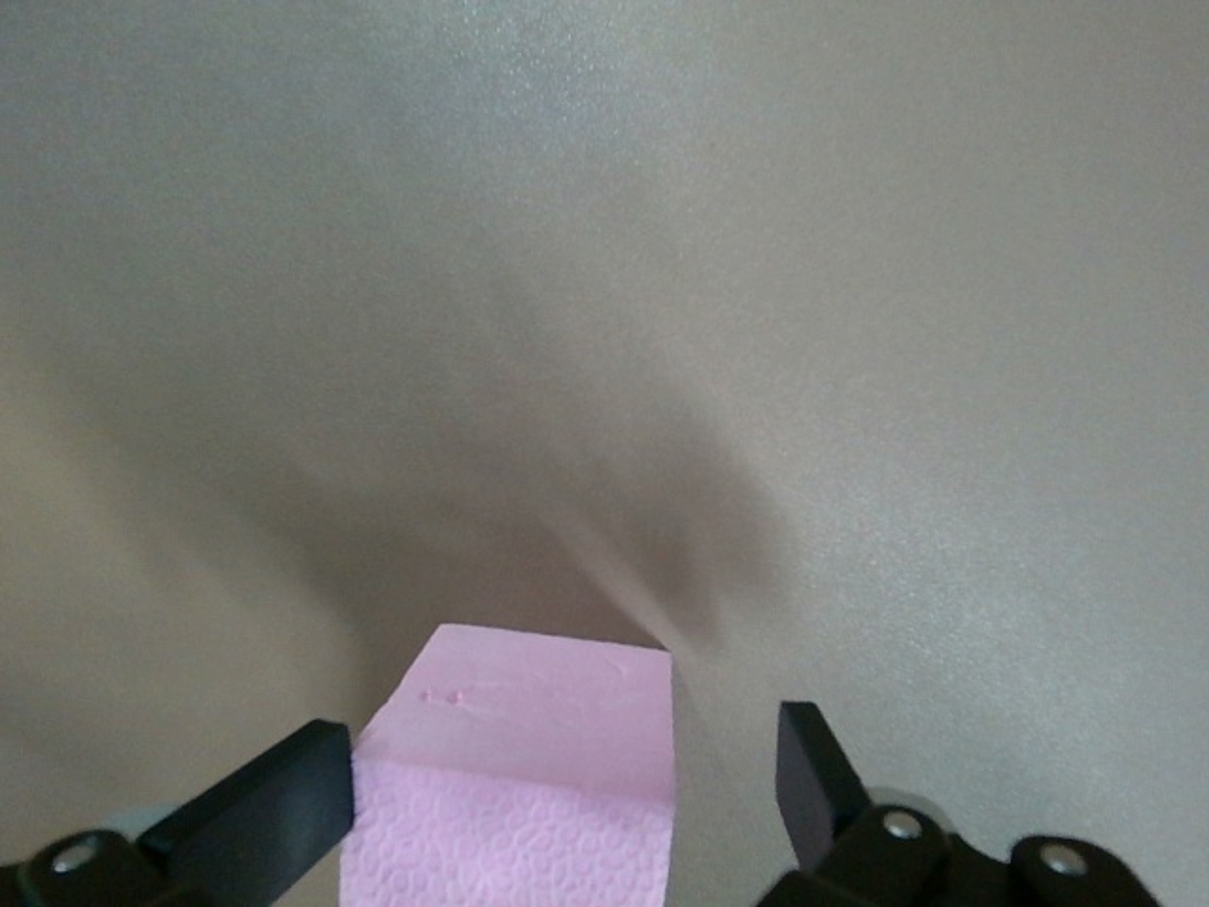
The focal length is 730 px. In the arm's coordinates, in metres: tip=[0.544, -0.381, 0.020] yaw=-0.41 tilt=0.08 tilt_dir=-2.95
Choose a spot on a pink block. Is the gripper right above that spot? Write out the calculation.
Pink block: at (514, 770)
Spot straight below the gripper: (564, 738)
Error right in the picture ≈ -0.005 m
Error up in the picture ≈ 0.011 m (as if seen from straight overhead; perspective puts the point's pixel below the landing spot)
Picture right, in the arm's axes = (cos(yaw), sin(yaw)) = (cos(-0.41), sin(-0.41)) = (0.917, -0.399)
Picture up, in the arm's axes = (-sin(yaw), cos(yaw)) = (0.399, 0.917)
Move = error right × picture right + error up × picture up = -0.005 × (0.917, -0.399) + 0.011 × (0.399, 0.917) = (0.000, 0.012) m
Target = tip + move = (0.544, -0.381) + (0.000, 0.012) = (0.544, -0.369) m
Length of the move = √(0.000² + 0.012²) = 0.012 m
Lined up (within 0.02 m)? 0.012 < 0.02, so yes
